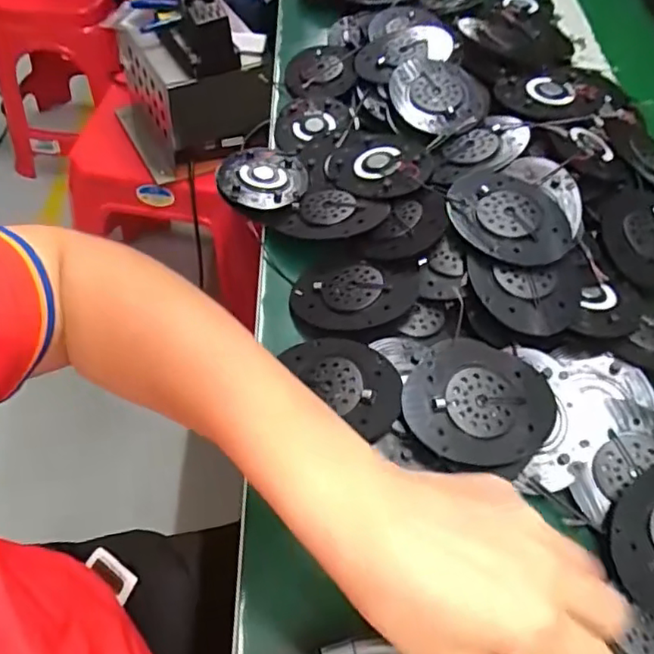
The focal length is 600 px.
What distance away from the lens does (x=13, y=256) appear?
0.268 m

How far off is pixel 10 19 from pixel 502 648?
1390 mm

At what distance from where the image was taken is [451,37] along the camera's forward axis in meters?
0.536

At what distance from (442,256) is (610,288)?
0.115 meters

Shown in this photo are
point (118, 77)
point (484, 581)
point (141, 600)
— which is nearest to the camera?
point (484, 581)

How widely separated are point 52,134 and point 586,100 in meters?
1.249

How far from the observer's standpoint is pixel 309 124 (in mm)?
524

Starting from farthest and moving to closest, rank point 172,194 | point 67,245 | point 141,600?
point 172,194 → point 141,600 → point 67,245

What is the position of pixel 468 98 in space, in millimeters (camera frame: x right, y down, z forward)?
(110, -182, 489)

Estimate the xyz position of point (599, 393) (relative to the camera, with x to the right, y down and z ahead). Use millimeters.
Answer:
(162, 40, 380)

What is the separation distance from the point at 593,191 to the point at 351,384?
0.242 metres

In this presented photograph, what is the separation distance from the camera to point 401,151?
47.2 centimetres

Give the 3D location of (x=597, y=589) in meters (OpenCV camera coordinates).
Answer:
(0.105, 0.103, 0.248)

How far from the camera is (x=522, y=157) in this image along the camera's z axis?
450 mm

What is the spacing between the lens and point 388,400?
35.6cm

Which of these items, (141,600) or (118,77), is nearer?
(141,600)

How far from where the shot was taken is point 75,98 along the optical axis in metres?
1.565

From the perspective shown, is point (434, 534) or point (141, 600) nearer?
point (434, 534)

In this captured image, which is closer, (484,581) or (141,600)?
(484,581)

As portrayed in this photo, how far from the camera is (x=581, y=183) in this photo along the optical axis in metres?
0.454

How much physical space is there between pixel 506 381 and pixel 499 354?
0.77 inches

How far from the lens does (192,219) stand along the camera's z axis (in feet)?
2.972
